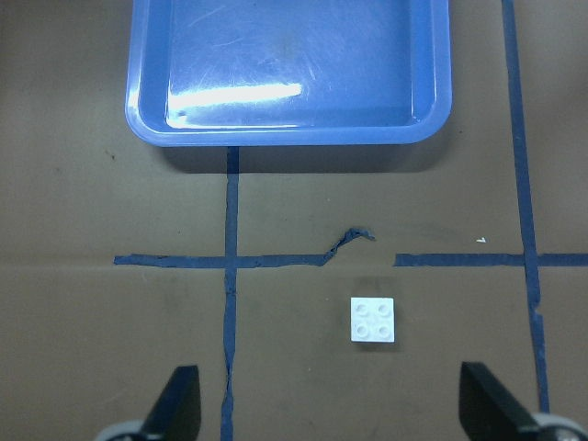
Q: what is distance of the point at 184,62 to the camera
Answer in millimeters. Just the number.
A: 386
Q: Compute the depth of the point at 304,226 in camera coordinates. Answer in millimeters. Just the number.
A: 352
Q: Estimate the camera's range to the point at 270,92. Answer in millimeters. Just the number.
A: 373
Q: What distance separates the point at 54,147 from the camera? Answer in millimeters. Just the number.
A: 387
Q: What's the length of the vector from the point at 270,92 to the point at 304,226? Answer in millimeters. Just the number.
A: 122
